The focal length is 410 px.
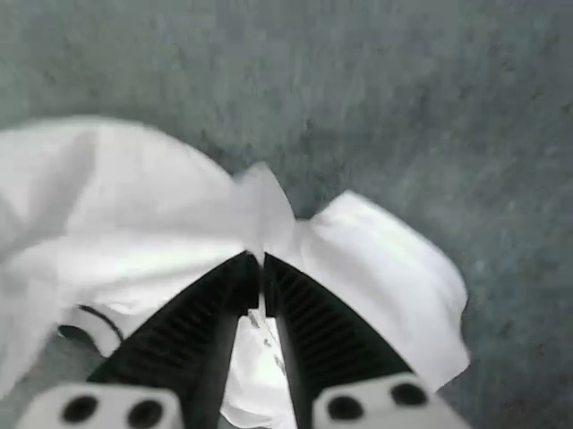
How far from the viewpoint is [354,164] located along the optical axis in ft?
0.77

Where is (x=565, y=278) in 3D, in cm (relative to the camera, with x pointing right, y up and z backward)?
(15.8, -3.9, -22.6)

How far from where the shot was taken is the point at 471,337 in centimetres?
23.8

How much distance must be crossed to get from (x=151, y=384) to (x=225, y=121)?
0.18 meters

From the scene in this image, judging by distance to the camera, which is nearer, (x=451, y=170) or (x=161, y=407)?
(x=161, y=407)

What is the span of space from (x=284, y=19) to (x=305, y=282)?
0.547ft

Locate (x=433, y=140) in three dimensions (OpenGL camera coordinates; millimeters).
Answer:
(85, 38, -227)

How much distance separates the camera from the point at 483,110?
0.22m

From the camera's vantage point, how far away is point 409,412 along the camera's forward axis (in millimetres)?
72

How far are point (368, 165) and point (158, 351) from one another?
17.2 centimetres

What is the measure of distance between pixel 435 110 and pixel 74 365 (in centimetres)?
26.4

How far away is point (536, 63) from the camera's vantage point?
0.21 metres

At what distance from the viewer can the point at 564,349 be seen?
23.2 cm

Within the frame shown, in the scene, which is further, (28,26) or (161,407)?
(28,26)

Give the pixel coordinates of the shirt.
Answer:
(179, 240)

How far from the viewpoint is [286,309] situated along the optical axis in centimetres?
10.9

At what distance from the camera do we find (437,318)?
22.7cm
